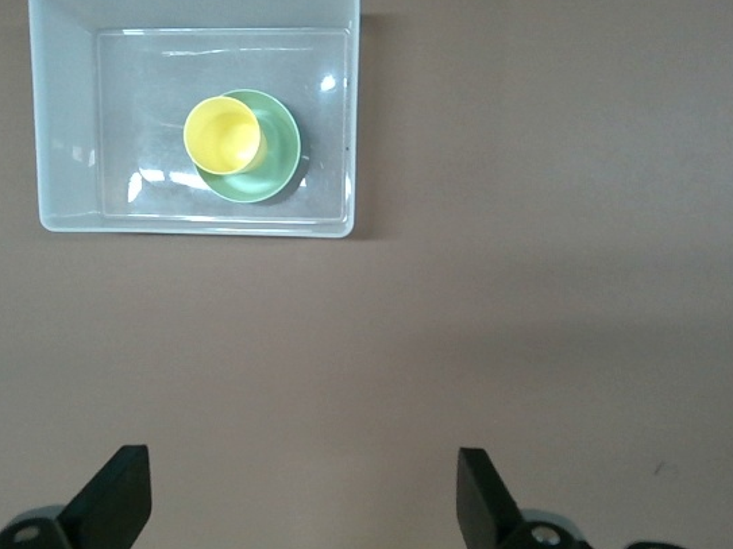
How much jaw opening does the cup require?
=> About 78 mm across.
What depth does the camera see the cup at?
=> About 545 mm.
